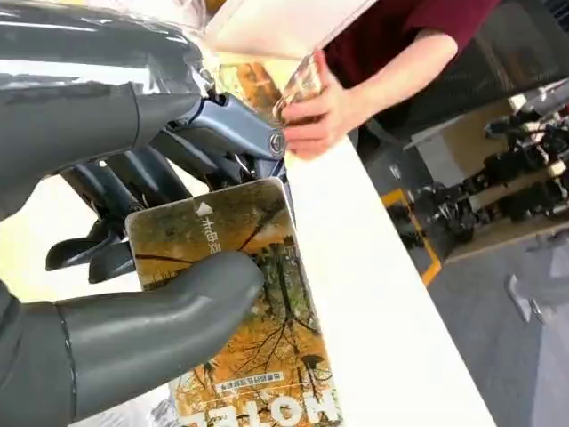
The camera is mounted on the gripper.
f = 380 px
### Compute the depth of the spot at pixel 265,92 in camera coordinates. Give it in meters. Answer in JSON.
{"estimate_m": 0.474}

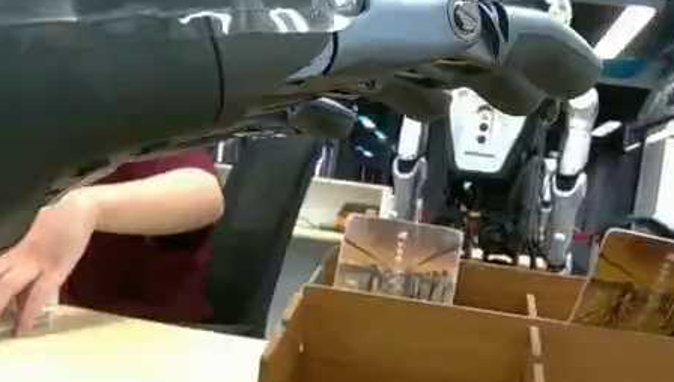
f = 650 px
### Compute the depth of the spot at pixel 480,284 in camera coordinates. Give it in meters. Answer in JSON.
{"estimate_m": 0.292}

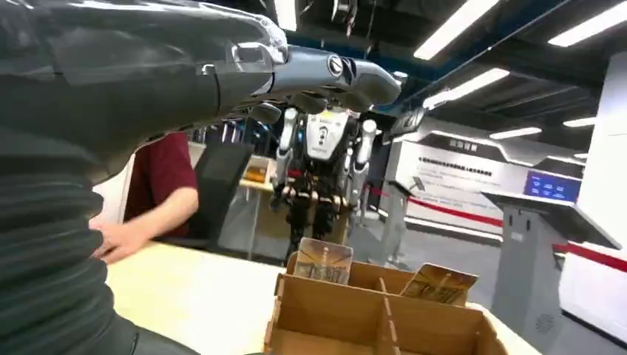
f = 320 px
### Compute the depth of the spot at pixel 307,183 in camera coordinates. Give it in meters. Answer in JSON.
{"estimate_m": 2.406}

